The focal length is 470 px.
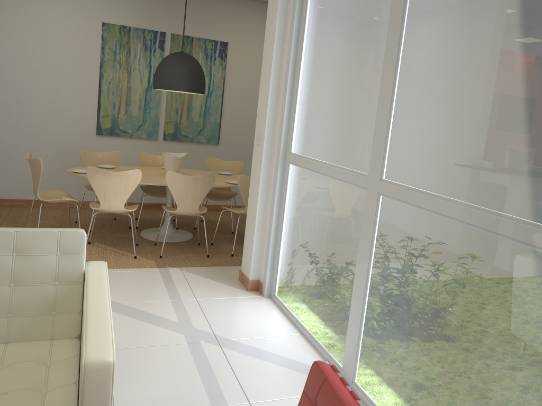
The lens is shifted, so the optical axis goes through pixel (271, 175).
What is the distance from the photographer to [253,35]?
6.97 m

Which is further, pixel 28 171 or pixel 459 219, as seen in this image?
pixel 28 171

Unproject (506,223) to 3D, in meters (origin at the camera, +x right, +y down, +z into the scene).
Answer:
(0.92, 0.19, 1.82)

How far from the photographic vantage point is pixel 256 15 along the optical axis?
694cm

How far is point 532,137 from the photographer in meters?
1.75

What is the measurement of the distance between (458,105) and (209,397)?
1.99 meters

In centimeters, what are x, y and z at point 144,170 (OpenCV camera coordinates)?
(-154, -6, 570)

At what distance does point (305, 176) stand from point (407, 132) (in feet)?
3.98

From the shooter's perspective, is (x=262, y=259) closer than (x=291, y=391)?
No

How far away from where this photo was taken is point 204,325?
11.1 feet

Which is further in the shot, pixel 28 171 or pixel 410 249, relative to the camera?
pixel 28 171

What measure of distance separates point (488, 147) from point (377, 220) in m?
0.85

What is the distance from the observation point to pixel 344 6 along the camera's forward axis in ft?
10.3

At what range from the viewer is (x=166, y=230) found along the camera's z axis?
4786 millimetres

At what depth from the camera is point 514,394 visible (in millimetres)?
1767

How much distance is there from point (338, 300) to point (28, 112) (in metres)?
4.99

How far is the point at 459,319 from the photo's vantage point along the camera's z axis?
2.04m

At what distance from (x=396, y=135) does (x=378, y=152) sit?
168mm

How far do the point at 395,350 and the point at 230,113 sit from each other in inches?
201

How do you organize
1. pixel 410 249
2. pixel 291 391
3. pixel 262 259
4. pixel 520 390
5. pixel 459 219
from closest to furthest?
pixel 520 390, pixel 459 219, pixel 410 249, pixel 291 391, pixel 262 259

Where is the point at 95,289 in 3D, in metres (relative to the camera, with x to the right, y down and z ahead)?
(-0.75, 0.49, 2.01)

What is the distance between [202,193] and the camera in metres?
4.84

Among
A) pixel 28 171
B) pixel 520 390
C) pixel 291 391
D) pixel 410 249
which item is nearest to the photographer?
pixel 520 390
